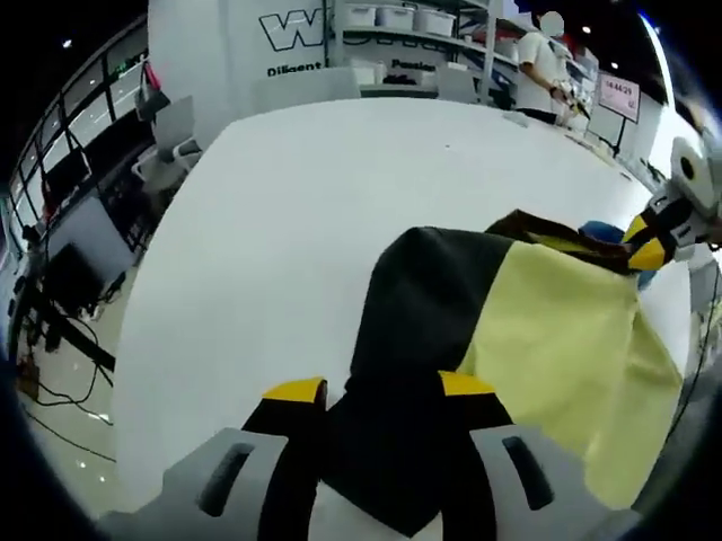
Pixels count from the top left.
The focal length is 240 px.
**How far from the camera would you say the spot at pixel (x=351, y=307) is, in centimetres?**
The camera is 16.5 cm from the spot at pixel (x=351, y=307).

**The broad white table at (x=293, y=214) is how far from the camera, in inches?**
9.3 in, roughly.

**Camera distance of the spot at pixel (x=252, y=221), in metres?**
0.231 m.

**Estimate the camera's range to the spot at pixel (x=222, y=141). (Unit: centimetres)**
Its depth is about 47.5 cm.

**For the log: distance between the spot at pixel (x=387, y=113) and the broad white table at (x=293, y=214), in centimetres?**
Straight line: 50.0 cm.

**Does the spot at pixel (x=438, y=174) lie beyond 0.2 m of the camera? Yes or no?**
Yes.

